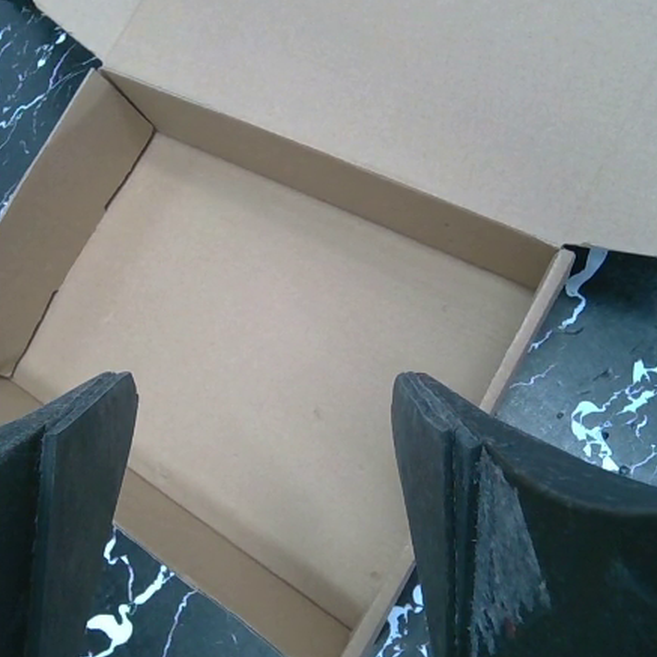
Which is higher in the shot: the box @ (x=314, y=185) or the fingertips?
the box @ (x=314, y=185)
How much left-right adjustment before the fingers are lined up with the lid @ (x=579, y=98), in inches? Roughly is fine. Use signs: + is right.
+5
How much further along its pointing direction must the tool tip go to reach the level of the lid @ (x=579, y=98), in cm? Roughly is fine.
13
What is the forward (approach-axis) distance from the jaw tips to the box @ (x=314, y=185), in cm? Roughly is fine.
17
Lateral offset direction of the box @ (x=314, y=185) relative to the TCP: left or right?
right
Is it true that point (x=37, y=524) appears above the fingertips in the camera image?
no
